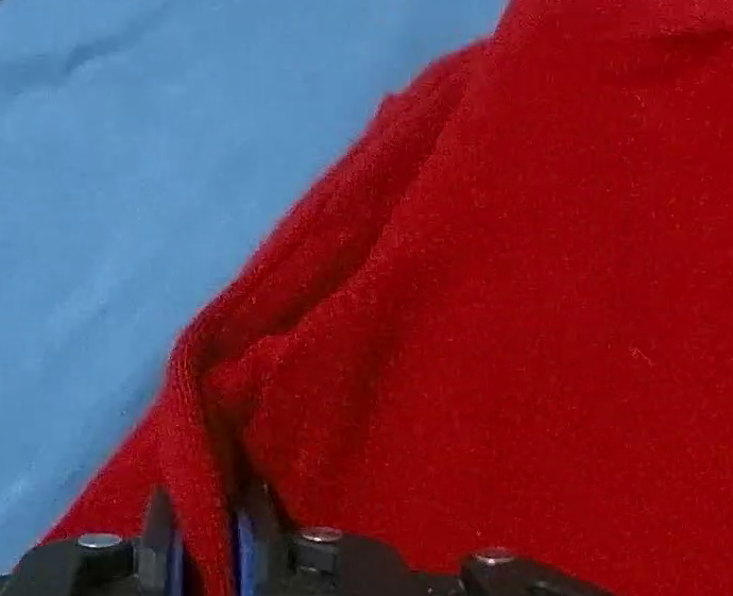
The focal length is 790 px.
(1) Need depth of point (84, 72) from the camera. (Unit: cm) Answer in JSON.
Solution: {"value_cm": 36.2}
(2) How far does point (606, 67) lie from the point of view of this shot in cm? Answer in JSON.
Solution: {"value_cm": 18.1}
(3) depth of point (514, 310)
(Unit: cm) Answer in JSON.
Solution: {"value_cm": 14.8}
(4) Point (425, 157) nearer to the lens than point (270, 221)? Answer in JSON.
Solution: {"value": true}
